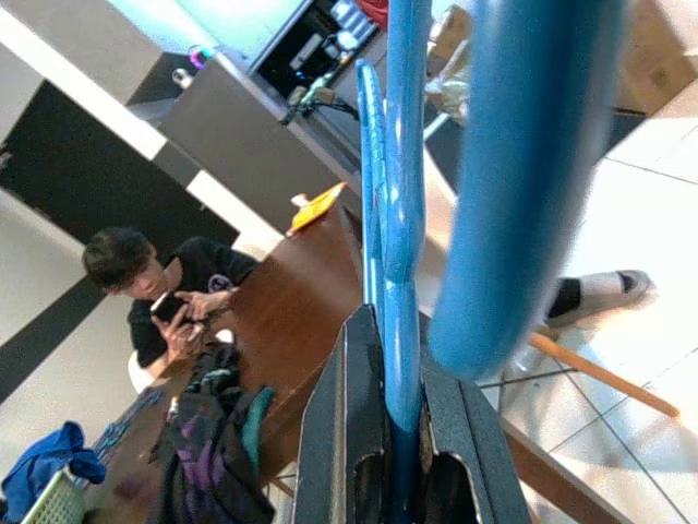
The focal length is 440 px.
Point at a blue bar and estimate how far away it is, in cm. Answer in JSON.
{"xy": [543, 54], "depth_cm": 4.1}
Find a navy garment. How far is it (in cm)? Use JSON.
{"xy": [57, 450], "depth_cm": 84.7}
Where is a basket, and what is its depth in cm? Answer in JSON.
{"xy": [59, 504], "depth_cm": 78.7}
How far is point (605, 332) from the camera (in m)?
1.114
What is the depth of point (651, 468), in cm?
83.9
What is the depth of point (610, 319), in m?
1.129
